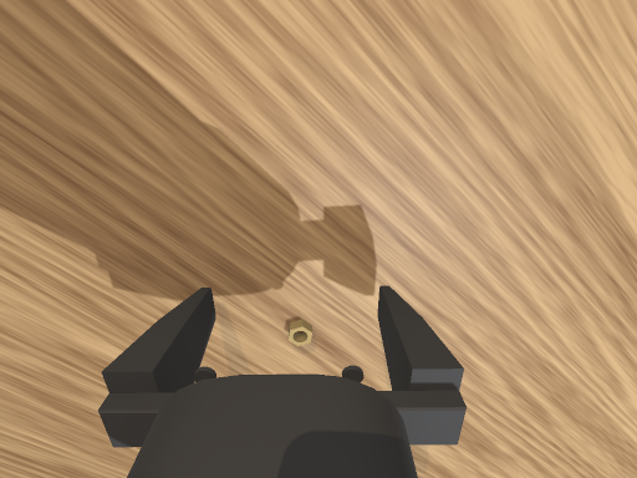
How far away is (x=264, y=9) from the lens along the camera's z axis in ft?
0.325

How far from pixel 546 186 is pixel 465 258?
39 millimetres

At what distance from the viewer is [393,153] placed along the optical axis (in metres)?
0.119

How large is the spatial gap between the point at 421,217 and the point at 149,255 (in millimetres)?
105

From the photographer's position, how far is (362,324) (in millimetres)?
152

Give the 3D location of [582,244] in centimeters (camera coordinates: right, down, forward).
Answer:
(10.7, 0.2, 13.9)

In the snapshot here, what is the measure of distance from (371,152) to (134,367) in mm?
95

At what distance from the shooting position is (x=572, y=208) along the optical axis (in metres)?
0.132

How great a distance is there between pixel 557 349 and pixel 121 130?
0.206 m

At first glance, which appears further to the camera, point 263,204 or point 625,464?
point 625,464

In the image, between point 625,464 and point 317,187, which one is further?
point 625,464

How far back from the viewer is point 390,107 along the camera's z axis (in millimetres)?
112

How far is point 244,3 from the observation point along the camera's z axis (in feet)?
0.322

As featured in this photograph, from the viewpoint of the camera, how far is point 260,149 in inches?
4.58

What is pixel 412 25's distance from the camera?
103 mm

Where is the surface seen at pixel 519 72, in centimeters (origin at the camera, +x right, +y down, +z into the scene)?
(6.4, -5.3, 11.0)

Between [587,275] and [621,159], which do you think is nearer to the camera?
[621,159]
